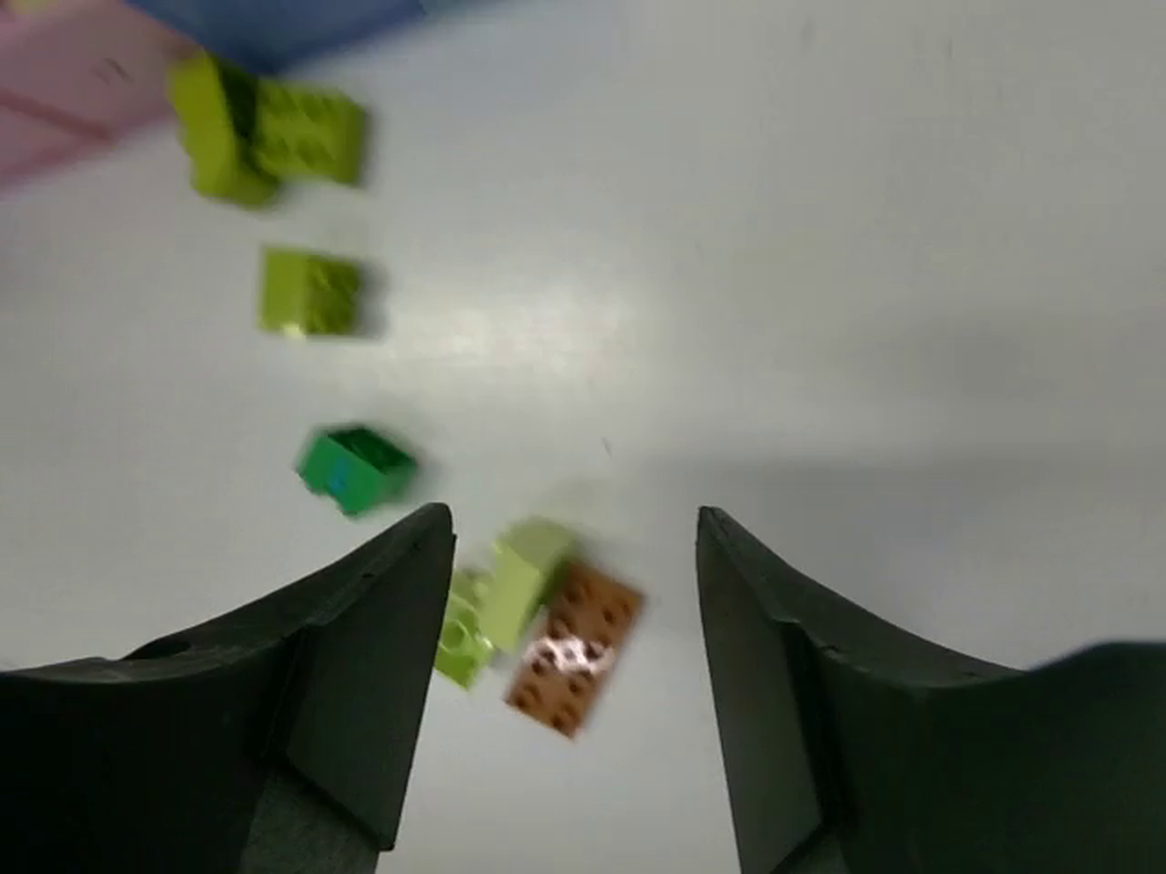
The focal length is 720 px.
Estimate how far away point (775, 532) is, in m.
0.263
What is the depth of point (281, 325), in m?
0.258
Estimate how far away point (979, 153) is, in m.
0.238
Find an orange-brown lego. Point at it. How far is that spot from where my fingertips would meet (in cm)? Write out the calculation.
Where the fingertips would meet: pixel (571, 523), depth ≈ 14.9 cm
Orange-brown lego: pixel (572, 654), depth ≈ 27.3 cm
Forward = object depth − fingertip depth = 27.3 − 14.9 = 12.4 cm
Right of the fingertips ≈ -0.4 cm
Down from the fingertips ≈ 6.6 cm
Distance = √(forward² + right² + down²) = √(12.4² + (-0.4)² + 6.6²) = 14.1 cm
